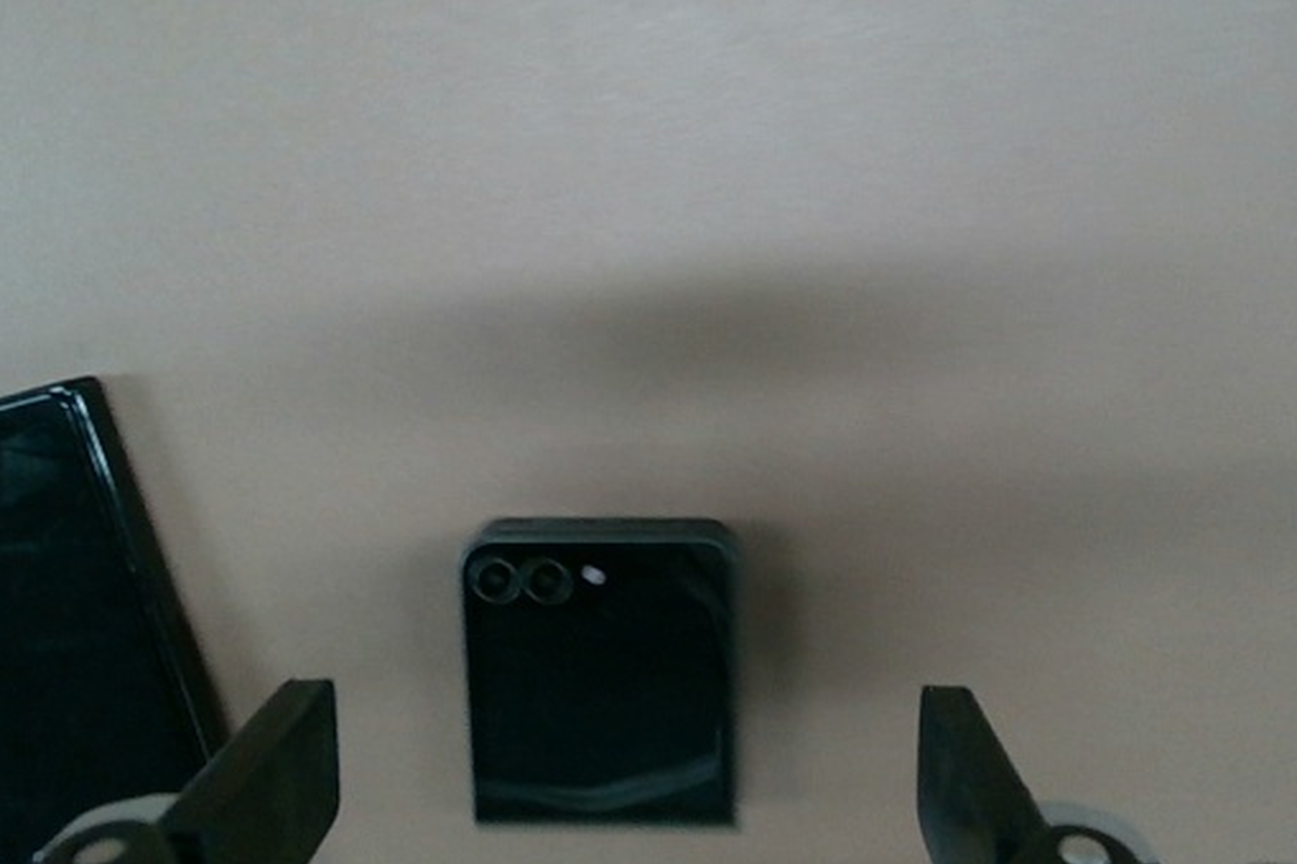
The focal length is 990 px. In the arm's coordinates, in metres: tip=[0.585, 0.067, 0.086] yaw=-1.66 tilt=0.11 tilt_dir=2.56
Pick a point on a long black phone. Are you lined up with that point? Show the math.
Long black phone: at (29, 612)
Going straight down, the gripper lands at: (665, 545)
Gap right in the image ≈ -0.173 m
Gap up in the image ≈ -0.028 m
Image right, in the arm's axes = (cos(yaw), sin(yaw)) = (cos(-1.66), sin(-1.66)) = (-0.089, -0.996)
Image up, in the arm's axes = (-sin(yaw), cos(yaw)) = (0.996, -0.089)
Move = gap right · image right + gap up · image up = -0.173 · (-0.089, -0.996) + (-0.028) · (0.996, -0.089) = (-0.012, 0.175) m
Target = tip + move = (0.585, 0.067) + (-0.012, 0.175) = (0.573, 0.242) m
Length of the move = √((-0.012)² + 0.175²) = 0.175 m
Lined up (within 0.02 m)? 0.175 ≥ 0.02, so no
